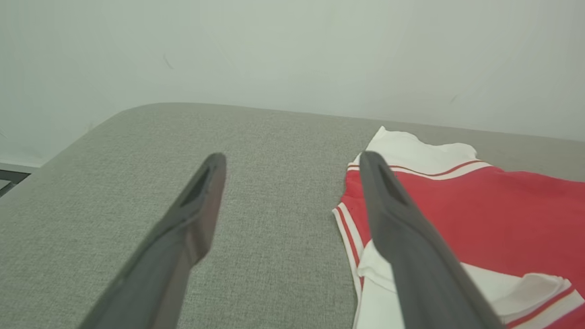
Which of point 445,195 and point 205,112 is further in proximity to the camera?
point 205,112

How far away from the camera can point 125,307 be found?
6.1 cm

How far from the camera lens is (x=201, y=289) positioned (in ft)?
0.775

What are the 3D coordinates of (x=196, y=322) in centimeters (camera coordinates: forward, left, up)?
(21.8, 6.4, -10.5)

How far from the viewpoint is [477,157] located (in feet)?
1.340

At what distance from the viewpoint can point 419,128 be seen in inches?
19.24

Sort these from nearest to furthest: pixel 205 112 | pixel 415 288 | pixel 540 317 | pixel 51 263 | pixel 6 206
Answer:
pixel 415 288 < pixel 540 317 < pixel 51 263 < pixel 6 206 < pixel 205 112

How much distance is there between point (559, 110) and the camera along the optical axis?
0.649 metres

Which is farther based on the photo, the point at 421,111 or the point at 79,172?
the point at 421,111

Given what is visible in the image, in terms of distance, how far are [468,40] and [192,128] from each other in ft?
1.699

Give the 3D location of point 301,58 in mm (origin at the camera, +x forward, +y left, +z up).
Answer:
(633, -17, 207)

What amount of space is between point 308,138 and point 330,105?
0.277m

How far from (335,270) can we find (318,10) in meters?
0.494

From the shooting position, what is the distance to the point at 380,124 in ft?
1.592

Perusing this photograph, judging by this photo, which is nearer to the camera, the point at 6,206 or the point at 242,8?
the point at 6,206

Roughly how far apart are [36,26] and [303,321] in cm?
78.1

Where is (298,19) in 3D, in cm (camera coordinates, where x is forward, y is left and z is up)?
(59.8, -1.1, 26.9)

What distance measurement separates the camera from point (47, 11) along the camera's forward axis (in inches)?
24.46

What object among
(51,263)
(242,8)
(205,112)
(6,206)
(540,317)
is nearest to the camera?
(540,317)

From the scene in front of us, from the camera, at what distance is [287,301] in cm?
23.3

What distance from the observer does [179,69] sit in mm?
660

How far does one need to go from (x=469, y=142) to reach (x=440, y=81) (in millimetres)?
233

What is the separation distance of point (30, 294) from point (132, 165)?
16.3cm
